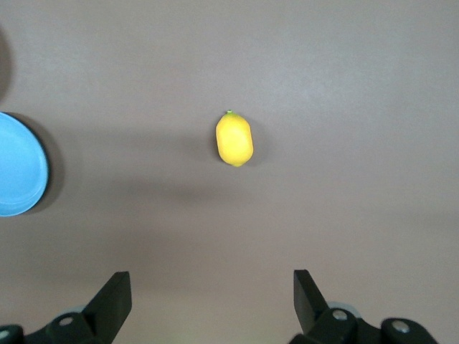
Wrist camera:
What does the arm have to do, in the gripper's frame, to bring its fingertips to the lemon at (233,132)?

0.7 inches to the right, 3.6 inches up, 11.1 inches forward

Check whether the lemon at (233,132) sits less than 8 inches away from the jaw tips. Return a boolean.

False

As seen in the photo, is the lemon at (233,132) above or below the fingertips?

Above

